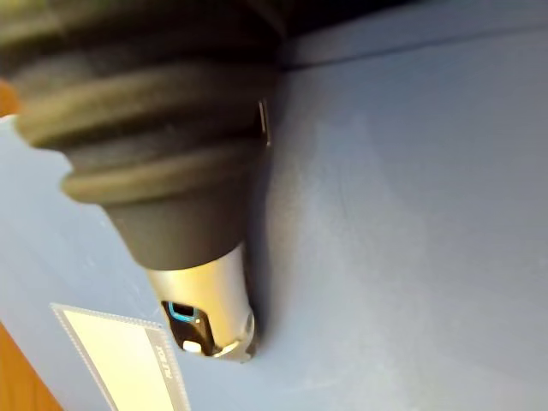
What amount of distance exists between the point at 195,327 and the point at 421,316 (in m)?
0.128

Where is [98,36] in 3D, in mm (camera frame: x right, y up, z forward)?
(-32, 35, 49)

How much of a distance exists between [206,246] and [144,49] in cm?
5.2

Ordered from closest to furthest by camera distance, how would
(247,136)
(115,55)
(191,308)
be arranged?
(115,55)
(247,136)
(191,308)

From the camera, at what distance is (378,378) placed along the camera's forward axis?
0.168 meters

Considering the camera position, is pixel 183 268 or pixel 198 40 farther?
pixel 183 268

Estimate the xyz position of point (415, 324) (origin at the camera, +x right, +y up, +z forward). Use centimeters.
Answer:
(8.7, -6.3, 15.1)

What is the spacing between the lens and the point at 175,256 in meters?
0.080

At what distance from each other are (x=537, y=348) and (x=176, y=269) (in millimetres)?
198

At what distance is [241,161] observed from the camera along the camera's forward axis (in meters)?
0.072

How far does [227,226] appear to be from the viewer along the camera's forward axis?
8.1 cm

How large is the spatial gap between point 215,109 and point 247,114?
0.034ft

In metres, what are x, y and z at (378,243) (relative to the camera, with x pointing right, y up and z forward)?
(0.057, -0.014, 0.132)

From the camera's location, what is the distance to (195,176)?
66 millimetres

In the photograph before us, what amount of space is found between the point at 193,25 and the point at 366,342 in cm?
17.8

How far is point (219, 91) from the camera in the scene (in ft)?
0.200

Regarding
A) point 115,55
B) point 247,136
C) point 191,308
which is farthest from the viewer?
point 191,308

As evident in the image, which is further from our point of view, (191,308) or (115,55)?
(191,308)

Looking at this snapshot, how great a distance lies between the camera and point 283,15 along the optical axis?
0.209 feet

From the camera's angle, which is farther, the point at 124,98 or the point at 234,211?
the point at 234,211

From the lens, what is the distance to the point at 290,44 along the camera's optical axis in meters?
0.098

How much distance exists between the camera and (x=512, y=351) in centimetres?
14.4
